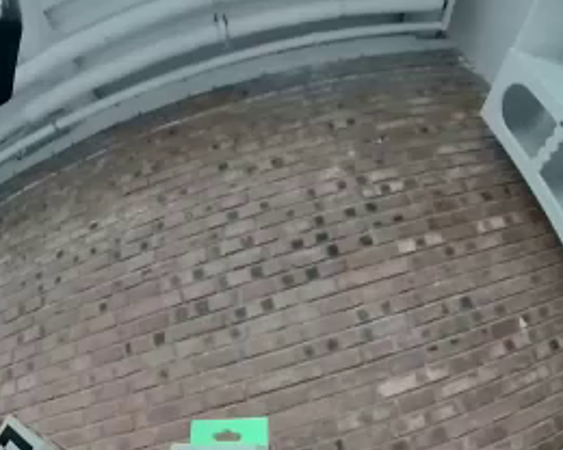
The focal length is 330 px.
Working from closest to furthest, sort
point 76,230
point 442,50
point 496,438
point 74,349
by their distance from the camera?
1. point 496,438
2. point 74,349
3. point 76,230
4. point 442,50

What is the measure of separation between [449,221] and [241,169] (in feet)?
2.519

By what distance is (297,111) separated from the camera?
1.419 metres

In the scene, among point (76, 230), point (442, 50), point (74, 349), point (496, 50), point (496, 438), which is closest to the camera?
point (496, 438)

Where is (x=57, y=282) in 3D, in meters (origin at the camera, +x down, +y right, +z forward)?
(0.169, -0.842, 1.093)

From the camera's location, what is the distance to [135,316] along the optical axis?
990 millimetres

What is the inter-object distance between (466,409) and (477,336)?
23.0 cm

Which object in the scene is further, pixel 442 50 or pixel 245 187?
pixel 442 50

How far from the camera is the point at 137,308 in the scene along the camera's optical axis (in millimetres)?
1005

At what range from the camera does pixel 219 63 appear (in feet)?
4.791

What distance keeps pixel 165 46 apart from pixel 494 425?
5.905ft

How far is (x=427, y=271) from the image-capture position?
994 mm

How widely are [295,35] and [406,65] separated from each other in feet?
1.759

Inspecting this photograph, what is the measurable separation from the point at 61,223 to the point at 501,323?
1661 mm

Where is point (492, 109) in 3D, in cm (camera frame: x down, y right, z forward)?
(-46.4, 75.3, 111.5)

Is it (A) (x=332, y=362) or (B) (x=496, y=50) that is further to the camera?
(B) (x=496, y=50)

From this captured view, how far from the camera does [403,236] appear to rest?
1066mm

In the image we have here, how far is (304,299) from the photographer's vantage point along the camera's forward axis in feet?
3.200

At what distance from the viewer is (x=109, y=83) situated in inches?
57.05

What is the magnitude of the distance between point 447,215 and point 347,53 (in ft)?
3.336

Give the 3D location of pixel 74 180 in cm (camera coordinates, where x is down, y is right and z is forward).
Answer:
(-23.6, -89.5, 135.7)

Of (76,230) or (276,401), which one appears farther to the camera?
(76,230)

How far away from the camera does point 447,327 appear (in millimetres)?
891
